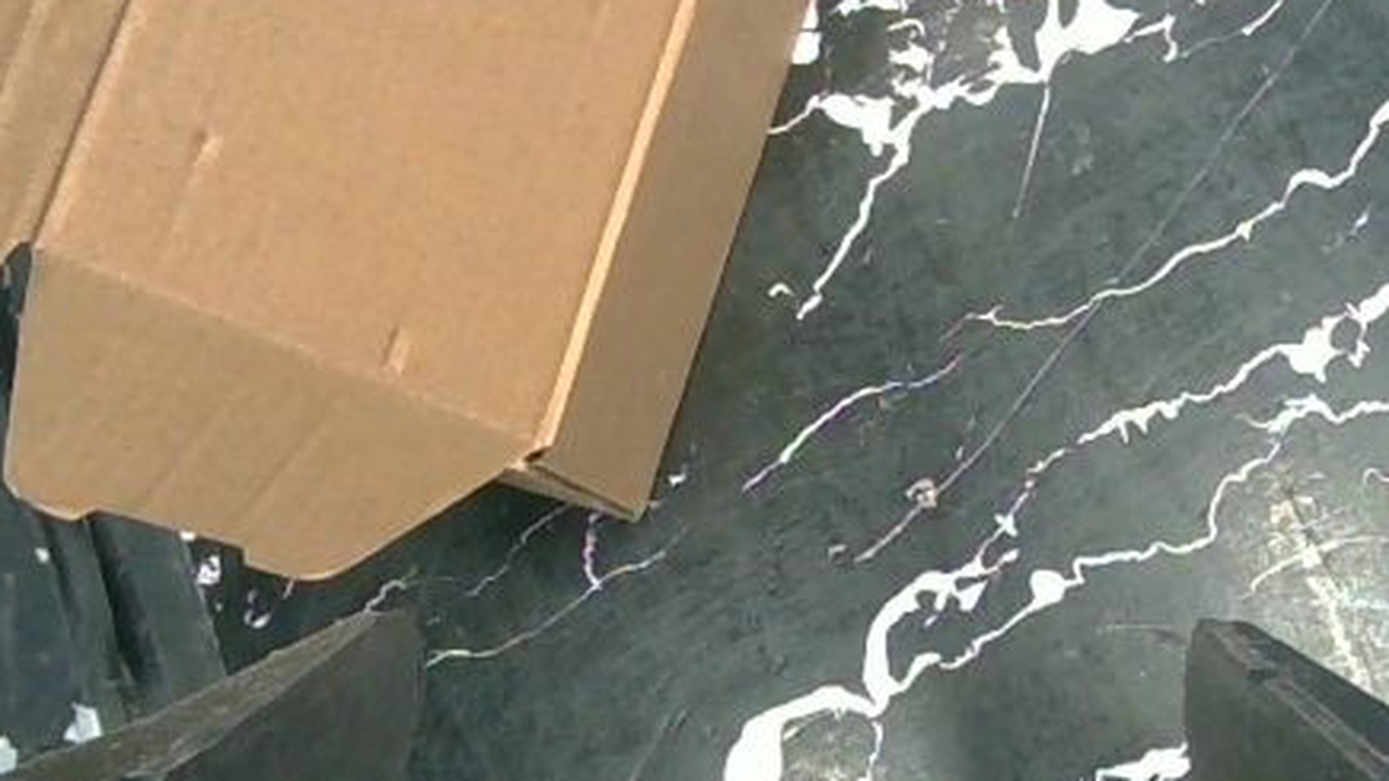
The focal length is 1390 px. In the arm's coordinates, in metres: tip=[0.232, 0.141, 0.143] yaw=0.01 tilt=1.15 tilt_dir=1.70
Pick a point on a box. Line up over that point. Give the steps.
Box: at (272, 7)
Where the gripper would land: (978, 745)
Gap right in the picture ≈ -0.085 m
Gap up in the picture ≈ 0.102 m
Picture right, in the arm's axes = (cos(yaw), sin(yaw)) = (cos(0.01), sin(0.01)) = (1.000, 0.010)
Picture up, in the arm's axes = (-sin(yaw), cos(yaw)) = (-0.010, 1.000)
Move = gap right * picture right + gap up * picture up = -0.085 * (1.000, 0.010) + 0.102 * (-0.010, 1.000) = (-0.086, 0.101) m
Goal = tip + move = (0.232, 0.141) + (-0.086, 0.101) = (0.146, 0.242) m
Length of the move = sqrt((-0.086)^2 + 0.101^2) = 0.133 m
Lined up already (within 0.02 m)? 0.133 >= 0.02, so no
